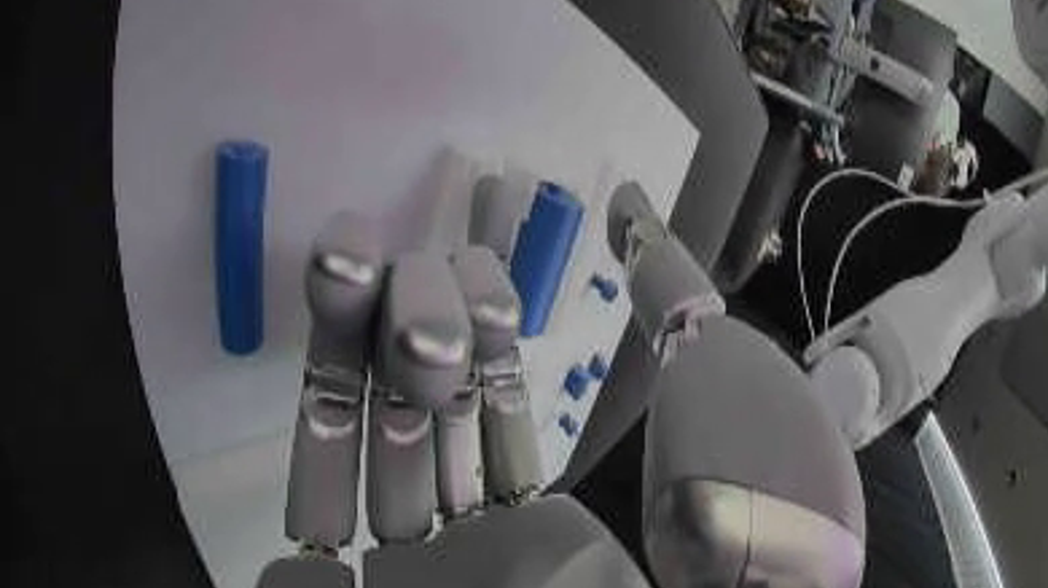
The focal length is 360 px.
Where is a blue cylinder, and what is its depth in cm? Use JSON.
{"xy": [546, 240], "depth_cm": 15.9}
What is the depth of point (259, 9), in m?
0.07
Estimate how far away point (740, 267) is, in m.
1.27
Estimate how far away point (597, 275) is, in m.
0.26
